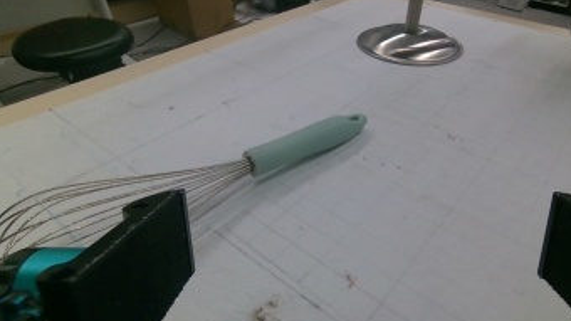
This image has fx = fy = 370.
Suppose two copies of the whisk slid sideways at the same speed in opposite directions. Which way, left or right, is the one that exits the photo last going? right
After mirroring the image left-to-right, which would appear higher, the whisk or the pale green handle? the pale green handle
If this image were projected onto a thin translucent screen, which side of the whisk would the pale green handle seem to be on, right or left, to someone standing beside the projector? right
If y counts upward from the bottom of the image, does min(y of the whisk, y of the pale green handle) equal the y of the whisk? yes
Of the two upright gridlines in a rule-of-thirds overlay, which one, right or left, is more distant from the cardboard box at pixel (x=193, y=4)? right
